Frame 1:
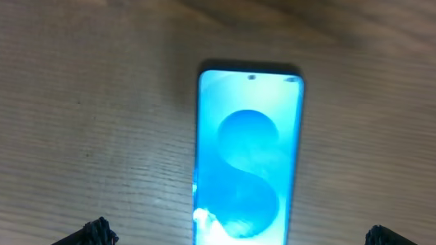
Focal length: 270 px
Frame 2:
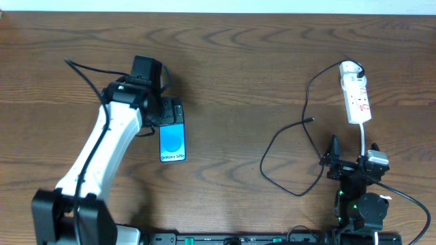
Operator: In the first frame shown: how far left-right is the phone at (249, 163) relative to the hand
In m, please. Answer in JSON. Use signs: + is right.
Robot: {"right_m": 0.009}
